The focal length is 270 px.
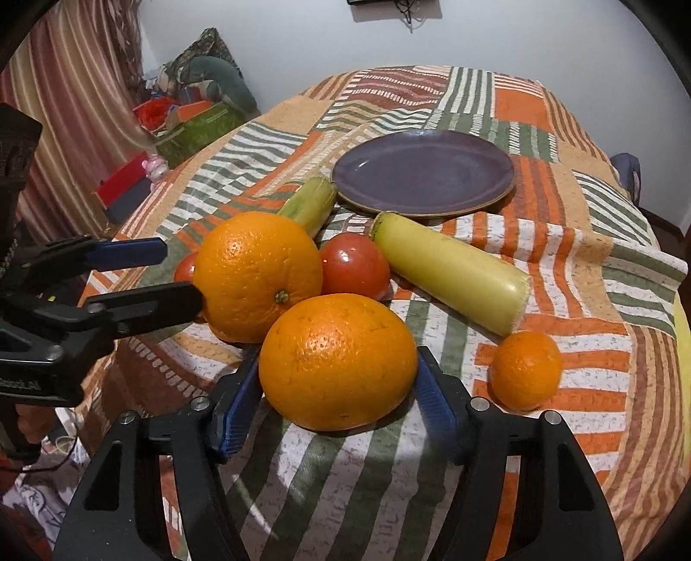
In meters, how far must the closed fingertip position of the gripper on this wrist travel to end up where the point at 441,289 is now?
0.066

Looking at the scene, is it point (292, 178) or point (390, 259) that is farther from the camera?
point (292, 178)

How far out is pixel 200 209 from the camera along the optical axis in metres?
0.293

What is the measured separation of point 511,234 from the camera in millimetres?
158

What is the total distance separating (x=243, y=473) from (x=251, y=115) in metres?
1.803

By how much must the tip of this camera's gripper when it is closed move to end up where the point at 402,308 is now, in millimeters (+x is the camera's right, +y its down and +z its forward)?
(37, -23, 24)

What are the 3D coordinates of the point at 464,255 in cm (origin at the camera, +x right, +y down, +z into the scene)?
(6.7, -1.6, 13.0)

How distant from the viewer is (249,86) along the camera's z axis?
123.6 cm

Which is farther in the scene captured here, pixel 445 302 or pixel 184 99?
pixel 184 99

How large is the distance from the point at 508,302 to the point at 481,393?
0.148 feet

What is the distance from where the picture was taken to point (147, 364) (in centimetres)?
13.4

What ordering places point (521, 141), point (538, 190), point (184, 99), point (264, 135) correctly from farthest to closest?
point (184, 99) > point (264, 135) > point (521, 141) > point (538, 190)

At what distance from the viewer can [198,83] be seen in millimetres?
1068

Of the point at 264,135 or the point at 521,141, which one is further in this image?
the point at 264,135

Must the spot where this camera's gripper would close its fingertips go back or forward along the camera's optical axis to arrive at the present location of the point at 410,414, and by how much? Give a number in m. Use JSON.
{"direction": "back", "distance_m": 0.022}

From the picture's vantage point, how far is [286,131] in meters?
0.414

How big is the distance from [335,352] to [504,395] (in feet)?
0.267

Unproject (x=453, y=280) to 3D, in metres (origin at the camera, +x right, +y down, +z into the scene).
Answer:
(0.060, -0.003, 0.131)

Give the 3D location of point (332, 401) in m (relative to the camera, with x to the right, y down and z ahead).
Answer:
(-0.002, 0.038, 0.082)

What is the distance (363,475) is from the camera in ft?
0.278

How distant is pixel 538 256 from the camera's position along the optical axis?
156 millimetres

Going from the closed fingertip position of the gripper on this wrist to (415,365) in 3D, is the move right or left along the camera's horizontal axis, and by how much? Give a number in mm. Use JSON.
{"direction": "right", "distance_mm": 28}

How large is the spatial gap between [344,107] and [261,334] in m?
0.465

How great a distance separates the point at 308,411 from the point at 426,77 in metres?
0.644

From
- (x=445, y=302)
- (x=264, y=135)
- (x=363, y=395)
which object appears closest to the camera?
(x=363, y=395)

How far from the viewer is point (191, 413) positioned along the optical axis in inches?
2.54

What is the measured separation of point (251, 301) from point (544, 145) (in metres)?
0.460
